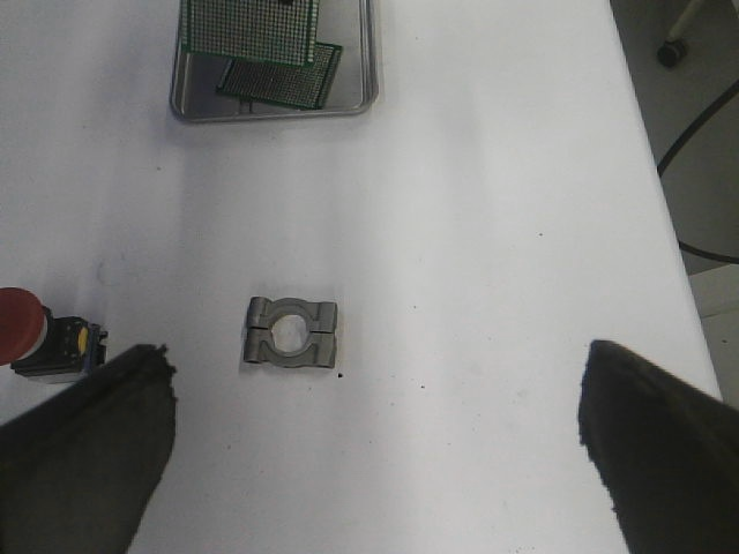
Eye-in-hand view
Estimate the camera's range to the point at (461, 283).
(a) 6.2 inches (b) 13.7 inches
b
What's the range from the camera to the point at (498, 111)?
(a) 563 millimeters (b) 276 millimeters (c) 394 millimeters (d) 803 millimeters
c
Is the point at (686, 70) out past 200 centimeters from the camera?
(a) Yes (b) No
b
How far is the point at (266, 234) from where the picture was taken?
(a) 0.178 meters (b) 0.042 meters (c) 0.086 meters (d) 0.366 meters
d
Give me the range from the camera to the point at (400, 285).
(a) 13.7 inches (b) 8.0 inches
a
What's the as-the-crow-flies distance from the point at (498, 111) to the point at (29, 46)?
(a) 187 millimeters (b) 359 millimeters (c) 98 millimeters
b
